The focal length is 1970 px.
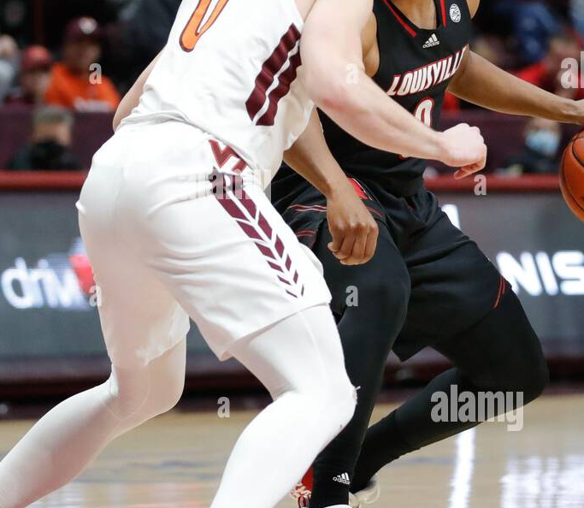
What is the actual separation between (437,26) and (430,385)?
116cm

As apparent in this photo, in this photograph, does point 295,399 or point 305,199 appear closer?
point 295,399

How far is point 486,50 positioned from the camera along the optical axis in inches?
651

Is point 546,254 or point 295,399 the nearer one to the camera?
point 295,399

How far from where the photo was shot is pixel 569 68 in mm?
15493

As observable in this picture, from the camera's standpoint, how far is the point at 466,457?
9.27 m

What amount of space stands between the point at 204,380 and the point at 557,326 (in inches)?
103

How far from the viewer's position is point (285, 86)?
489cm

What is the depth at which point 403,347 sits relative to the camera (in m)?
6.39

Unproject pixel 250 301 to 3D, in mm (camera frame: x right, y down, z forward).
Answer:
(-98, 111, 4619)

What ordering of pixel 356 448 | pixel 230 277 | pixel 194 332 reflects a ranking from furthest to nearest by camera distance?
pixel 194 332
pixel 356 448
pixel 230 277

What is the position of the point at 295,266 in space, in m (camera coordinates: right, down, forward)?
(0.01, 0.03, 4.71)

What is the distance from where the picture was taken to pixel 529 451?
30.8ft

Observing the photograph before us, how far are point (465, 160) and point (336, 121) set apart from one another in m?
0.34

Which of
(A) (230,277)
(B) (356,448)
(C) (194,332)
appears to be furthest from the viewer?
(C) (194,332)

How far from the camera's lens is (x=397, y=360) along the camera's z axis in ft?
42.0

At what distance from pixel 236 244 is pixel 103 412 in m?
0.77

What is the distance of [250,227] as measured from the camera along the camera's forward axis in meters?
4.68

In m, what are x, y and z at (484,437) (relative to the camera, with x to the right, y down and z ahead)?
(0.99, 0.95, 10.27)

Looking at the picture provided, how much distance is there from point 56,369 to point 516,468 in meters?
3.94

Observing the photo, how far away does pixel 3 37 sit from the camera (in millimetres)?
15502

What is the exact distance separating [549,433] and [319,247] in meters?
4.66

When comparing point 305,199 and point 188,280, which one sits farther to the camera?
point 305,199
